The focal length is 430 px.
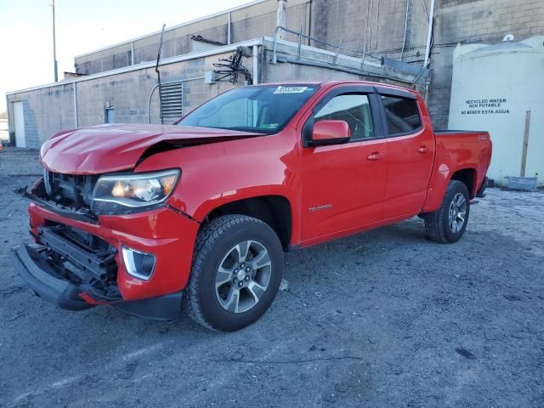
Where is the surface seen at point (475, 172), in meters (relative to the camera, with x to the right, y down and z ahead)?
(2.65, -0.41, 5.64)

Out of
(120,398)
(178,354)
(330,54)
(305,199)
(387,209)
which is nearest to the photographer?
(120,398)

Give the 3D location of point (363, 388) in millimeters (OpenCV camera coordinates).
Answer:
(525, 1057, 2490)

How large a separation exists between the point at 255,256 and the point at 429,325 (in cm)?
142

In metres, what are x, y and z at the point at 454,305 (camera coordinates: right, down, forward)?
(1.53, 0.85, 3.63)

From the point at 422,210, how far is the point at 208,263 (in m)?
3.00

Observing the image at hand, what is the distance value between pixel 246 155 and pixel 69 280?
1379 mm

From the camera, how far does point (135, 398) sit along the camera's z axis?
7.79 ft

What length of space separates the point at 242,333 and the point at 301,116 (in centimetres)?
173

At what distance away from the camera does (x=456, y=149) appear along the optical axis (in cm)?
521

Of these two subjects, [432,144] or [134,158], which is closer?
[134,158]

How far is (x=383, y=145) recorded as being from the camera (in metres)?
4.15

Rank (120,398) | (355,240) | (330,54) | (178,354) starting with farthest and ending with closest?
(330,54) > (355,240) > (178,354) > (120,398)

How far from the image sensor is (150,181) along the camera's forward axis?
2.56 meters

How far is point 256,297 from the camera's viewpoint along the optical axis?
3156 mm

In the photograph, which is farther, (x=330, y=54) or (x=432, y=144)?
(x=330, y=54)

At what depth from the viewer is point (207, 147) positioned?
281 cm

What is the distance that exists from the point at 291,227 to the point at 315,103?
3.47ft

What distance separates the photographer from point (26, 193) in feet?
10.6

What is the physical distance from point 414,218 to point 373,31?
12.1 m

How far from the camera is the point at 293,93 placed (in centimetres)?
382

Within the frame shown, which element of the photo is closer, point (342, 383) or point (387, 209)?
point (342, 383)

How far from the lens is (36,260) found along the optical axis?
3006 millimetres
